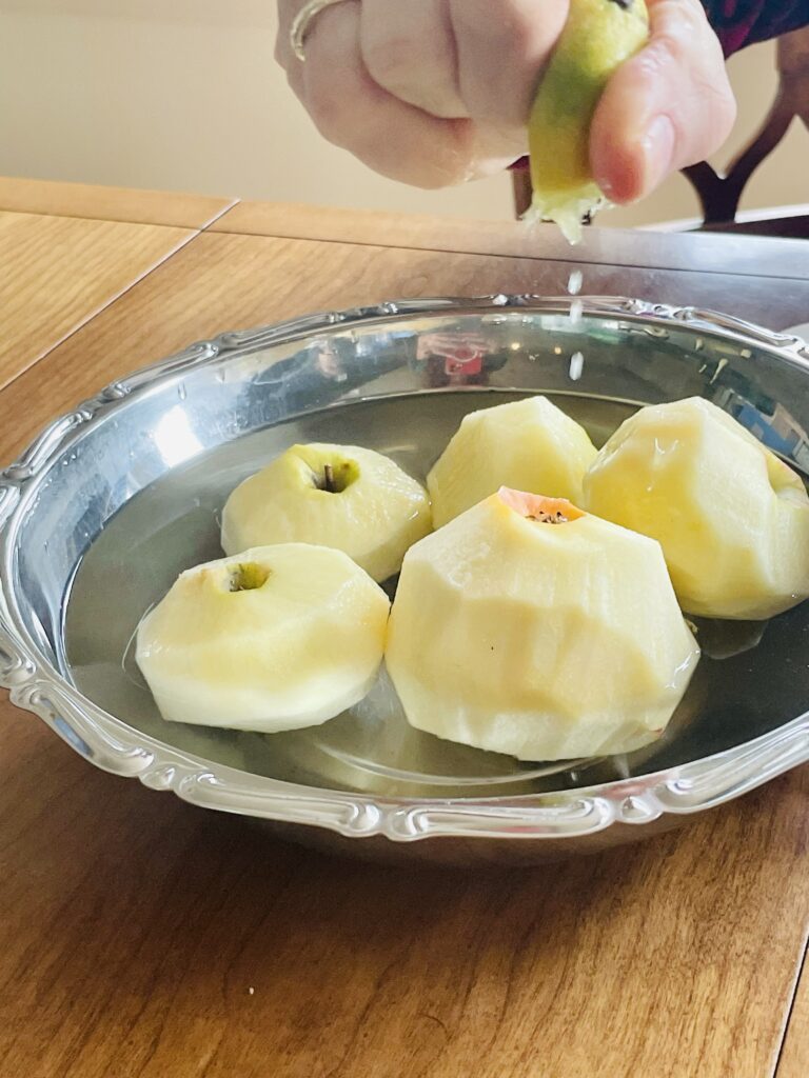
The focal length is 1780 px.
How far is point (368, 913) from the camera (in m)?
0.444
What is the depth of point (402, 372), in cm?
62.9
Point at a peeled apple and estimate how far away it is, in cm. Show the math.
Pixel: (538, 633)
Endpoints: (394, 604), (695, 663)
Apparent span = √((695 − 394)² + (663 − 604)²) = 307 px
Physical span ≈ 7.8 cm
Depth = focal length × physical span ÷ apparent span = 1780 × 7.8 ÷ 307 = 45.2 cm
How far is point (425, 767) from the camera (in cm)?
46.2
